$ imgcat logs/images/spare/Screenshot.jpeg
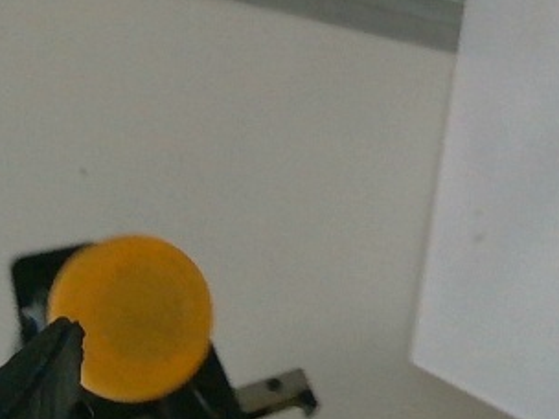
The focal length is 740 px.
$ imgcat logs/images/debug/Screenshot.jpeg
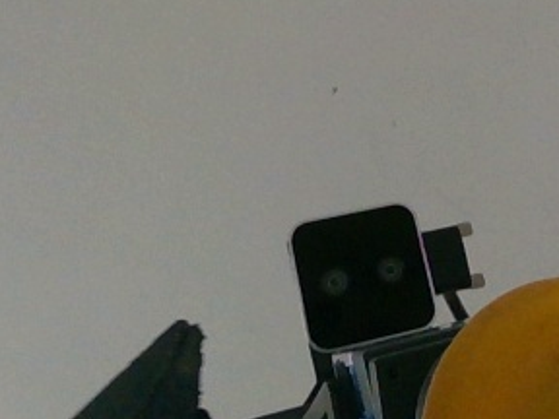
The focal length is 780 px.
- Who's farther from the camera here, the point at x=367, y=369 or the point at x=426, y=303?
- the point at x=426, y=303
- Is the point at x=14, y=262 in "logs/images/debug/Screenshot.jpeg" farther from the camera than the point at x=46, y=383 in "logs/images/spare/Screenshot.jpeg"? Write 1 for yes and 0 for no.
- 1
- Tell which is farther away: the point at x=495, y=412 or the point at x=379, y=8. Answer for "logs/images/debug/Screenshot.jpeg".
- the point at x=379, y=8
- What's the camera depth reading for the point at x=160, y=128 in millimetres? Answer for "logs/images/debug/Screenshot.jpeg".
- 805mm
